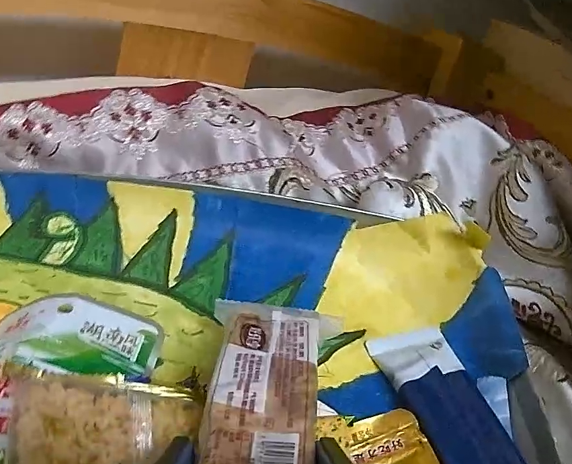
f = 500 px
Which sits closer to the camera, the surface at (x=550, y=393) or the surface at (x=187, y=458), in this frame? That's the surface at (x=187, y=458).
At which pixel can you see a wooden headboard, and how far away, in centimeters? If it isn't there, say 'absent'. (x=183, y=5), 39.7 cm
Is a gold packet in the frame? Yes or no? Yes.
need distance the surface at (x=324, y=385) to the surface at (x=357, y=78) It's about 35.4 cm.
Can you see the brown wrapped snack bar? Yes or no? Yes.
